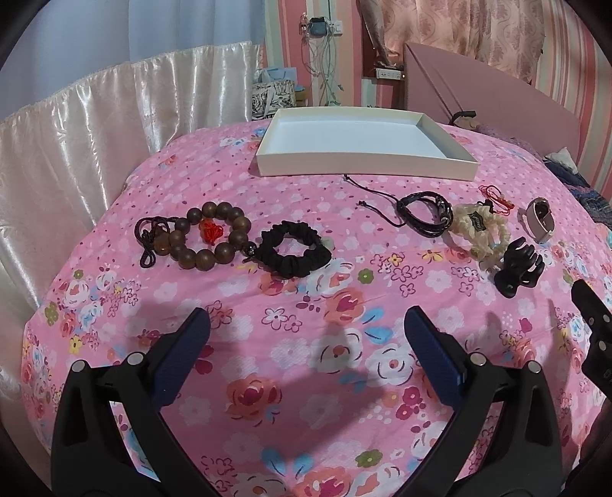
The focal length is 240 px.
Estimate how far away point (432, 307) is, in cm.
16.8
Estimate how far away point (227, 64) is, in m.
0.600
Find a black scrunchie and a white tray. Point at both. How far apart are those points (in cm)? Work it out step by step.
Black scrunchie: pixel (290, 266), depth ≈ 19.2 cm
White tray: pixel (305, 140), depth ≈ 39.5 cm
Offset across the image ≈ 20.4 cm
Depth offset = 39.5 - 19.2 = 20.3 cm
Total distance = sqrt(offset across the image^2 + depth offset^2) = sqrt(20.4^2 + 20.3^2) = 28.8 cm
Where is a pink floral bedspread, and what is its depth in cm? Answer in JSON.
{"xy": [306, 392], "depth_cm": 13.4}
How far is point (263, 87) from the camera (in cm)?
82.3
